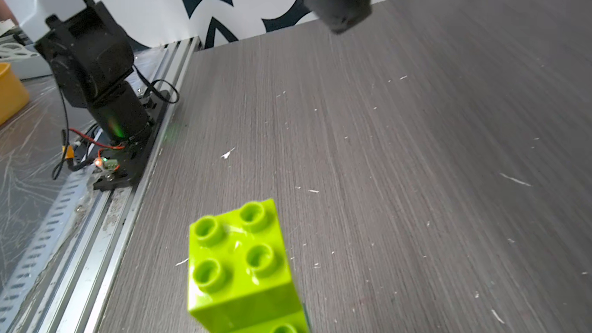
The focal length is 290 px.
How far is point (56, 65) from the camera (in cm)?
31.5
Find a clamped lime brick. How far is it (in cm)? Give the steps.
Pixel: (241, 287)
Opposite edges: (188, 279), (285, 255)
Size in the image = √((285 - 188)² + (279 - 255)²) = 100 px
Actual size ≈ 3.0 cm
Distance = focal length × actual size / size in the image = 290 × 3.0 / 100 = 8.7 cm
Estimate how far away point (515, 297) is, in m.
0.197
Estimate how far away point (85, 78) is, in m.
0.327
